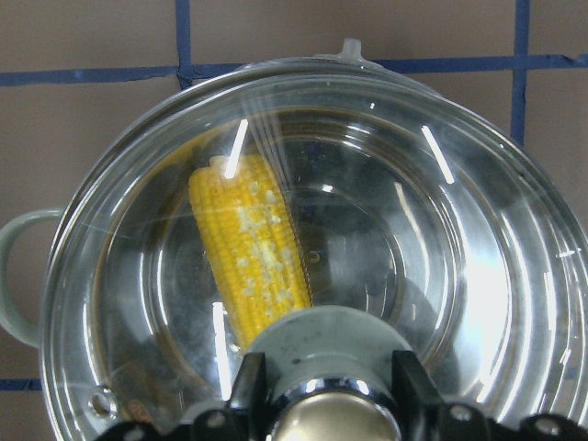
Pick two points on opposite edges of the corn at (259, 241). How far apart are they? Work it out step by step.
Real size: about 5.0 cm
Endpoints: (207, 260), (292, 230)
Size in the image = sqrt((292 - 207)^2 + (260 - 230)^2) = 90 px
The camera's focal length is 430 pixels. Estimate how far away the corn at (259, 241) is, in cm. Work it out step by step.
Depth = focal length * real size / size in the image = 430 * 5.0 / 90 = 23.9 cm
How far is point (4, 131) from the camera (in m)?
0.32
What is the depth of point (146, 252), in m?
0.23
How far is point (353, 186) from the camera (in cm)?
26.9
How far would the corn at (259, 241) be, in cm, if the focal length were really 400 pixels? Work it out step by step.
Depth = focal length * real size / size in the image = 400 * 5.0 / 90 = 22.2 cm
